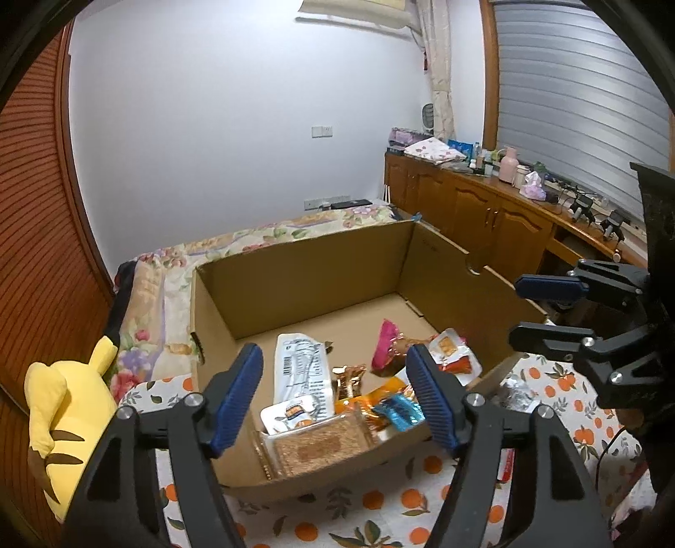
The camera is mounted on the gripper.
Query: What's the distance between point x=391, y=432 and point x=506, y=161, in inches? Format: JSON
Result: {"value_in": 68.4}
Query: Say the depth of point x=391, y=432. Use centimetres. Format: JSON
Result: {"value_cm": 22.2}
